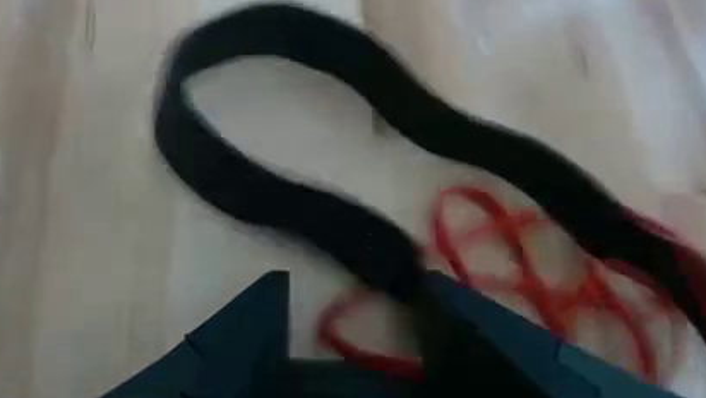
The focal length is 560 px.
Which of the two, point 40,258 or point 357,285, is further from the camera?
point 357,285

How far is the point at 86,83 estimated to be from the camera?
4.56 inches

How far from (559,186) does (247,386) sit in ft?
0.352

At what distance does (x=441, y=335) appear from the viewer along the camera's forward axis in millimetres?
92

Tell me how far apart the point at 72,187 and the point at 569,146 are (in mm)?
130

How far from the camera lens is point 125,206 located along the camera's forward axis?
0.108m

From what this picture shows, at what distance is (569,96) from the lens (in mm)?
171

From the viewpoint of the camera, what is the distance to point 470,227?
0.445 feet

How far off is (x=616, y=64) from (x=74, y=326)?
176 millimetres

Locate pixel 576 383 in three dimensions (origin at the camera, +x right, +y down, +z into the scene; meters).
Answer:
(0.025, 0.021, 0.065)

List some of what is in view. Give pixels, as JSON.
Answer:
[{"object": "black rubber band", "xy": [271, 182]}]

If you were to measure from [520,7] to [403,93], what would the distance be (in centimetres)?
6.6

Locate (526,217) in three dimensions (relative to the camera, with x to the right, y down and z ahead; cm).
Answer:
(4.3, 0.5, 14.3)

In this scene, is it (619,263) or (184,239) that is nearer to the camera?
(184,239)

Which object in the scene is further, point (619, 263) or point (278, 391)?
point (619, 263)

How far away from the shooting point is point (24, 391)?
0.088 m

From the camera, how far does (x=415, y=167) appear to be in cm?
13.9

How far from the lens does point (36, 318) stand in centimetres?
9.3
